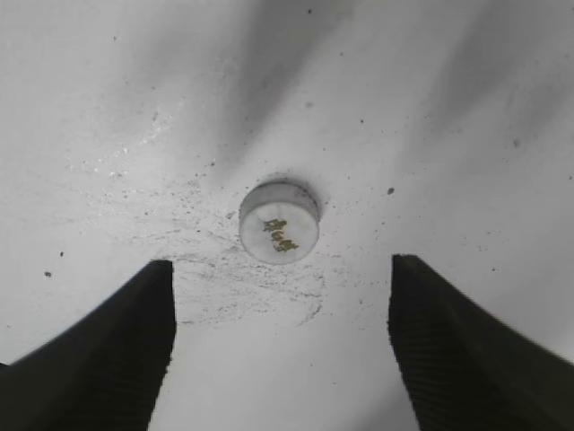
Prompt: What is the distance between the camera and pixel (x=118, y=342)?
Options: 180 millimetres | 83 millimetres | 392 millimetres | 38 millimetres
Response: 83 millimetres

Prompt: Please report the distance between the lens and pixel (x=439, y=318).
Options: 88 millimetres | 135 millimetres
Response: 88 millimetres

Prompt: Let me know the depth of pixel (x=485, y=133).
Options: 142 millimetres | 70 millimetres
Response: 142 millimetres

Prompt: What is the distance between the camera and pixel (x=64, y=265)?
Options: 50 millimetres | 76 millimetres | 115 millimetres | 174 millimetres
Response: 174 millimetres

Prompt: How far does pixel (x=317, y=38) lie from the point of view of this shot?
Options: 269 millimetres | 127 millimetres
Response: 127 millimetres

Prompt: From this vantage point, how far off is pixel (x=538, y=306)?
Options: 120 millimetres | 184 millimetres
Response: 184 millimetres

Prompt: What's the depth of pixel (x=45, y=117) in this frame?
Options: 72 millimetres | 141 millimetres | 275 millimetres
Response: 141 millimetres

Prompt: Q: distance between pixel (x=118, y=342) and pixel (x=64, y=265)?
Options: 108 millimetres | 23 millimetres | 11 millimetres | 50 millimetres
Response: 108 millimetres

